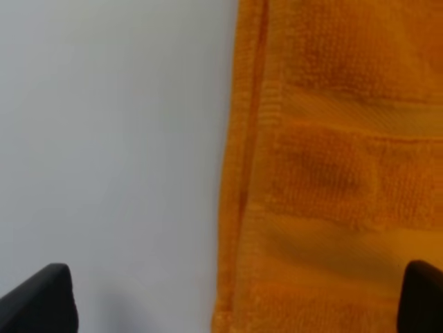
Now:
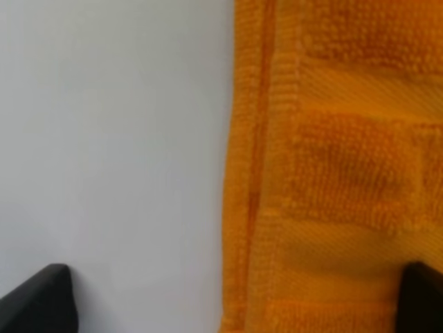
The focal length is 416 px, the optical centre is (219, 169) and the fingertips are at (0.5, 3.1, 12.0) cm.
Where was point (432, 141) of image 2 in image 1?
[384, 151]
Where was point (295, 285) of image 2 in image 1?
[275, 270]
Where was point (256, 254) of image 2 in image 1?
[243, 242]
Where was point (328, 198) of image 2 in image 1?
[301, 195]
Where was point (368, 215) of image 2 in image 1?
[334, 211]
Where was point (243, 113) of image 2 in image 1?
[237, 128]
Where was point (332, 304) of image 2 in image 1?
[306, 288]
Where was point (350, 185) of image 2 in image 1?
[319, 185]
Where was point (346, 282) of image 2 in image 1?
[317, 270]
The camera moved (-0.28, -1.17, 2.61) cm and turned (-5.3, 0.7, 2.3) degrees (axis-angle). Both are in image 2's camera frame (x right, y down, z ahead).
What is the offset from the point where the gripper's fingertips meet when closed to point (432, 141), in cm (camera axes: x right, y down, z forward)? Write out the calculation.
In image 1: (384, 151)
Lens distortion: small
Corrected for the turn = (384, 151) rotated by (5.3, -0.7, -2.3) degrees = (378, 106)
Shift in x = 378 - 432 = -54 px
Pixels from centre = 378 - 219 = 159 px
Depth = (focal length * move right - pixels from centre * move ahead) / shift = (416 * (-0.28) - 159 * 2.61) / (-54) = (-116.48 - 414.99) / (-54) = -531.47 / (-54) = 9.8 cm
Right of the camera = (x - centre x) * depth / focal length = (432 - 219) * 9.8 / 416 = 5.0 cm
Down from the camera = (y - centre y) * depth / focal length = (141 - 169) * 9.8 / 416 = -0.7 cm
From the fingertips = (right, down, depth) - fingertips = (5.0, -0.7, 9.8) - (0.5, 3.1, 12.0) = (4.5, -3.8, -2.2) cm
Between the fingers? no
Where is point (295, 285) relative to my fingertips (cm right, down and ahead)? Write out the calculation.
In image 1: (275, 270)
Lens distortion: small
Corrected for the turn = (275, 270) rotated by (5.3, -0.7, -2.3) degrees = (272, 228)
Shift in y = 228 - 285 = -57 px
Pixels from centre = 228 - 169 = 59 px
Depth = (focal length * move down - pixels from centre * move ahead) / shift = (416 * (-1.17) - 59 * 2.61) / (-57) = (-486.72 - 153.99) / (-57) = -640.71 / (-57) = 11.2 cm
Right of the camera = (x - centre x) * depth / focal length = (295 - 219) * 11.2 / 416 = 2.0 cm
Down from the camera = (y - centre y) * depth / focal length = (285 - 169) * 11.2 / 416 = 3.1 cm
From the fingertips = (right, down, depth) - fingertips = (2.0, 3.1, 11.2) - (0.5, 3.1, 12.0) = (1.5, 0.0, -0.8) cm
Between the fingers? yes
